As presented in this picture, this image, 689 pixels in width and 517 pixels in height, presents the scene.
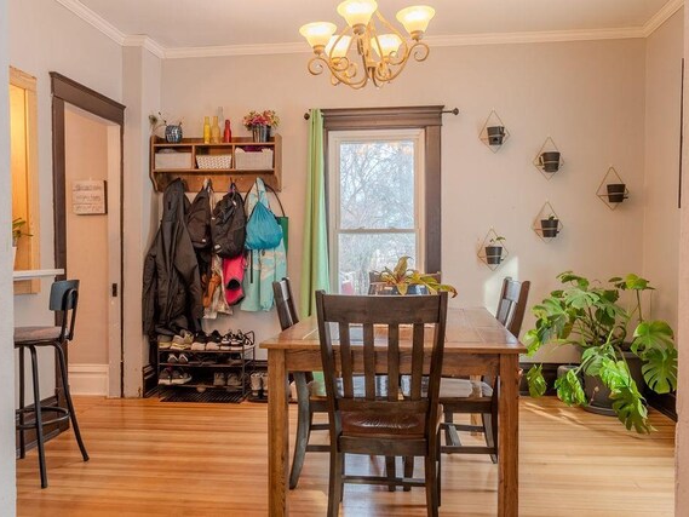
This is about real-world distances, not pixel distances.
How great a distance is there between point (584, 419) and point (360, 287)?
1860mm

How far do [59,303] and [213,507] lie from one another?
126 cm

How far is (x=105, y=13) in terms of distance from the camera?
3721 millimetres

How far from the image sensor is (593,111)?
414 cm

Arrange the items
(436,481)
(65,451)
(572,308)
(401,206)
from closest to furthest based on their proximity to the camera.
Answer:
1. (436,481)
2. (65,451)
3. (572,308)
4. (401,206)

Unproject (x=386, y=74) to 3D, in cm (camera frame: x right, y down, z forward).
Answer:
(23, -98, 291)

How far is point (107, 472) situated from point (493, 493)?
192 cm

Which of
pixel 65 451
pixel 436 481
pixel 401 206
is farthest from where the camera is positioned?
pixel 401 206

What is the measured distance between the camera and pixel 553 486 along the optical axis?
8.65 ft

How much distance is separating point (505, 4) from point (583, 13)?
61 cm

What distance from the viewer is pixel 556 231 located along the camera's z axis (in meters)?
4.11

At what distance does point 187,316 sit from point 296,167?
145cm

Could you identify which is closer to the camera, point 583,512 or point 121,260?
point 583,512

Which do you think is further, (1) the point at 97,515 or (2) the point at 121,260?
(2) the point at 121,260

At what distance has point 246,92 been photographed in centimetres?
437

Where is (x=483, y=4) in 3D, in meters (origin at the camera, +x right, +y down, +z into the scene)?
(0.92, -1.69, 3.63)

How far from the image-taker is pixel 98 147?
4321 mm

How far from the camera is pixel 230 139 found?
4218 millimetres

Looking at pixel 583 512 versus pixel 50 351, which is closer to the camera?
pixel 583 512

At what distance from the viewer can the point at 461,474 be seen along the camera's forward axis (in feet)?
9.07

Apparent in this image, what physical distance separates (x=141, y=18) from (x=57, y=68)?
2.41 feet

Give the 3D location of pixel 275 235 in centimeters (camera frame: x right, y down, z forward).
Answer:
(-53, -18, 414)

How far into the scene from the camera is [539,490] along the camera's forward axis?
2.58 meters
